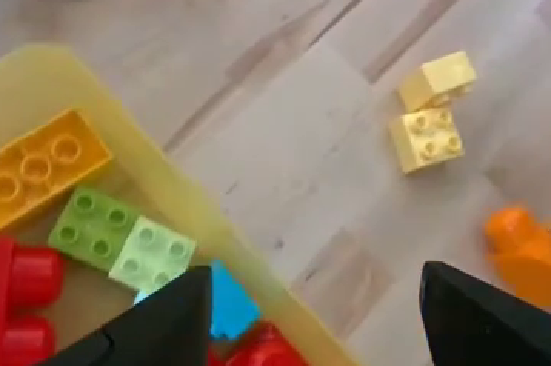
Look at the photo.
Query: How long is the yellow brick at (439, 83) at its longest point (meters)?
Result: ~0.043 m
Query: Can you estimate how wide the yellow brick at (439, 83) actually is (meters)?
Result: ~0.026 m
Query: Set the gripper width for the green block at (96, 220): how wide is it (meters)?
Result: ~0.031 m
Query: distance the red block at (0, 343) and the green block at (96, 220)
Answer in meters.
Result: ~0.066 m
